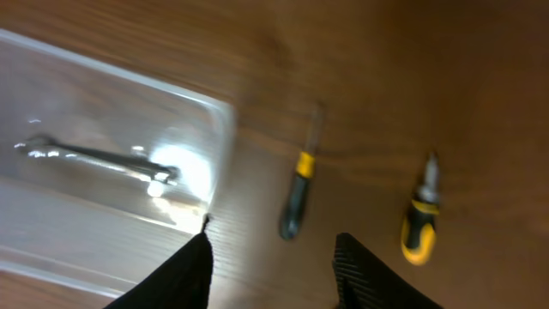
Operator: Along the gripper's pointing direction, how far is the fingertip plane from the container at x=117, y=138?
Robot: 207 millimetres.
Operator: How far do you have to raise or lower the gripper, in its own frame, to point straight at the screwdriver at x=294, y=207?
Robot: Down by 106 millimetres.
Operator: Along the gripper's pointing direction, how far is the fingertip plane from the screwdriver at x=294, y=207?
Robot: 176 millimetres.
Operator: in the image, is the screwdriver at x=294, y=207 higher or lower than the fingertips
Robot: Higher.
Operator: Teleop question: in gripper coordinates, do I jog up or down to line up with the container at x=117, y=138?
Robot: Down.
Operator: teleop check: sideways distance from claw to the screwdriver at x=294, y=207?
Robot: Right by 23 millimetres.
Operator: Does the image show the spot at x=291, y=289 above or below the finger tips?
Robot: Below.
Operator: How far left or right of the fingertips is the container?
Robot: Left by 170 millimetres.
